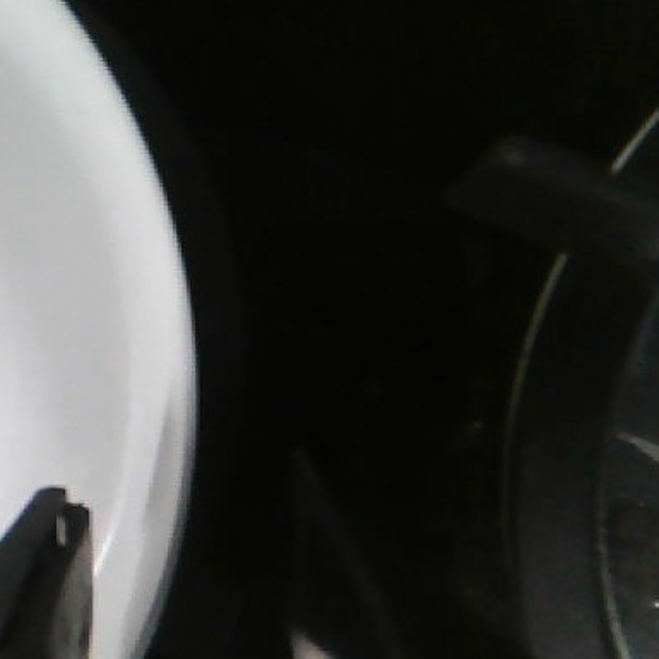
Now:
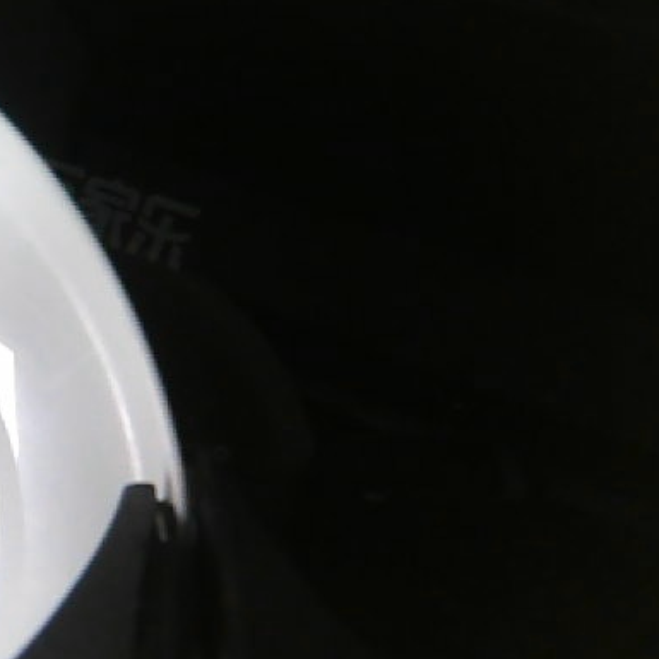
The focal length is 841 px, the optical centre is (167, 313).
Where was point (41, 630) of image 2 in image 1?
on the gripper
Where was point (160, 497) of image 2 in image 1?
on the gripper
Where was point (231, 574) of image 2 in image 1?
on the gripper
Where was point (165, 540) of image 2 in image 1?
on the gripper
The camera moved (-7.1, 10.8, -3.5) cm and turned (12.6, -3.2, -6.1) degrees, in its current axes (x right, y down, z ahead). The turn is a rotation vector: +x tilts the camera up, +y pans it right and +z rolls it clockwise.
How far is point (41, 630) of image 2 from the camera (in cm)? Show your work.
Match in image 1: it moves with the camera, so can't triangulate
Depth by eye ≈ 7.8 cm
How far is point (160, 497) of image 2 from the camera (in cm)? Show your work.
Match in image 1: it moves with the camera, so can't triangulate
Depth by eye ≈ 10.6 cm
